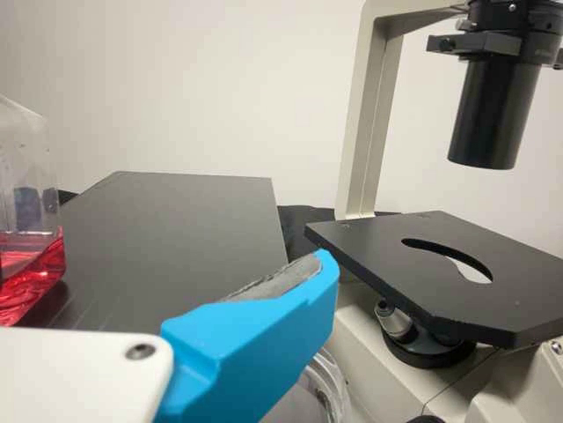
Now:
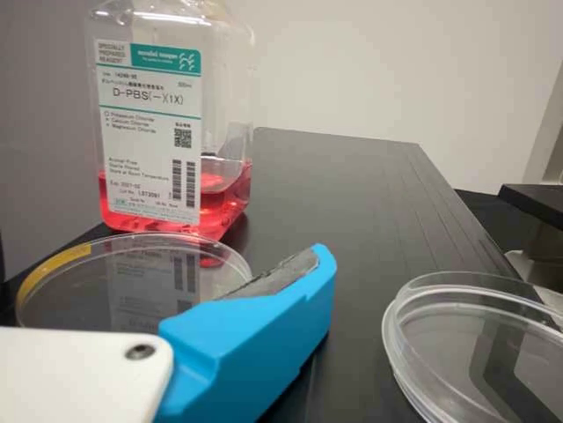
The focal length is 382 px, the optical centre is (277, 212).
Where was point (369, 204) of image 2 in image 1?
[199, 251]
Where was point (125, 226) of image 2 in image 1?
out of view
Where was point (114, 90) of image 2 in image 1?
out of view
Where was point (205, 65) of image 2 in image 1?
out of view
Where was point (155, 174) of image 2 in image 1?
out of view
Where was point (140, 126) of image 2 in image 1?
out of view
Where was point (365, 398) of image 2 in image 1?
out of view
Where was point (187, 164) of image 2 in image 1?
out of view
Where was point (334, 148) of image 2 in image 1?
[187, 193]
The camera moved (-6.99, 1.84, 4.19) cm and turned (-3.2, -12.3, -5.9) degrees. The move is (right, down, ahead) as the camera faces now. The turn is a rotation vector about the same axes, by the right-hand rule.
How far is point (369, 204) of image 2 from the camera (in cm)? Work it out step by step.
In image 1: (199, 251)
Lens distortion: small
With the camera's turn undone = (199, 251) rotated by (3.2, 12.3, 5.9) degrees = (280, 225)
Disparity in x = 280 - 369 = -89 px
Pixels from centre = 280 - 277 = 3 px
Depth = (focal length × move right - pixels from centre × move ahead) / disparity = (382 × (-6.99) - 3 × 4.19) / (-89) = (-2670.18 - 12.57) / (-89) = -2682.75 / (-89) = 30.1 cm
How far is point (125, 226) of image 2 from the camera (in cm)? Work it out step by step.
In image 1: out of view, so can't triangulate
Depth ≈ 21.5 cm
